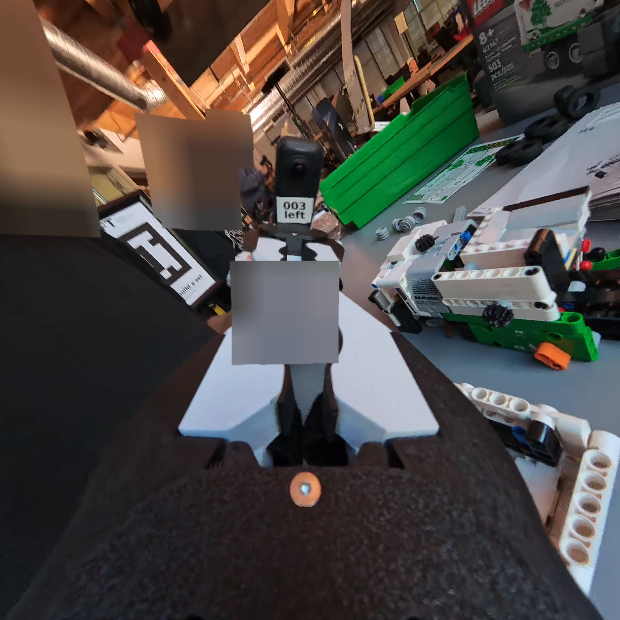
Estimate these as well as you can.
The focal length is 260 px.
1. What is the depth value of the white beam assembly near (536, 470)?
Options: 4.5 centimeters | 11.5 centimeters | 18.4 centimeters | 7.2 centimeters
11.5 centimeters
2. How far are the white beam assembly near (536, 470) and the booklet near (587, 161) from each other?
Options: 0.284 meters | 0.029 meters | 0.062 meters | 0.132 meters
0.284 meters
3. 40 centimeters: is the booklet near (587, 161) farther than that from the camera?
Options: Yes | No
No
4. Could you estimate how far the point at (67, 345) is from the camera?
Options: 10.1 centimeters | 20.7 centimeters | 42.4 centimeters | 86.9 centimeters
20.7 centimeters
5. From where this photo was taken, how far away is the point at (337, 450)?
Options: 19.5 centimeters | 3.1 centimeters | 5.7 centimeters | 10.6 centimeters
19.5 centimeters
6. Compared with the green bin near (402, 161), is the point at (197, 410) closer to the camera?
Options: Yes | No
Yes
